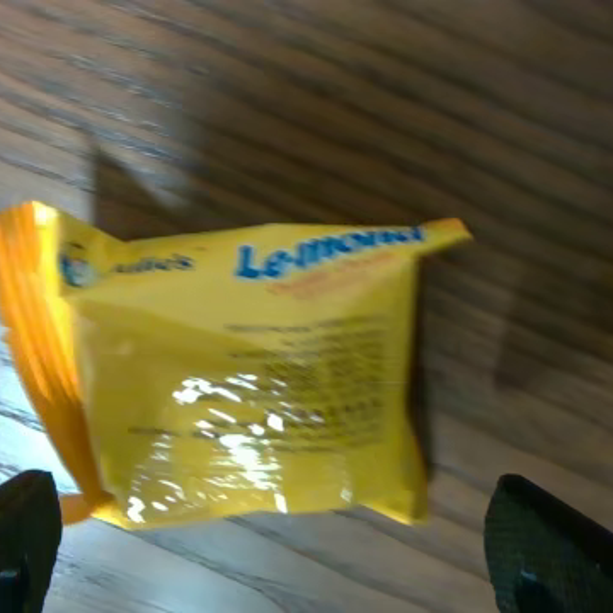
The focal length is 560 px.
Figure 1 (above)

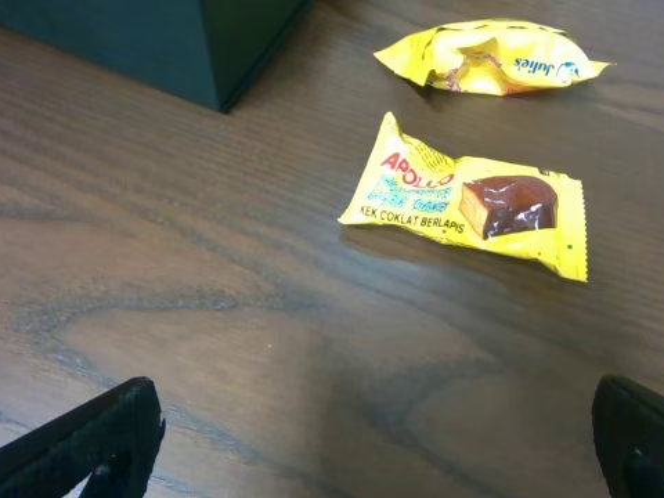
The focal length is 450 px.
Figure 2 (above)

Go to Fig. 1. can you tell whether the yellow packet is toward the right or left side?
left
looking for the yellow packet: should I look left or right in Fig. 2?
right
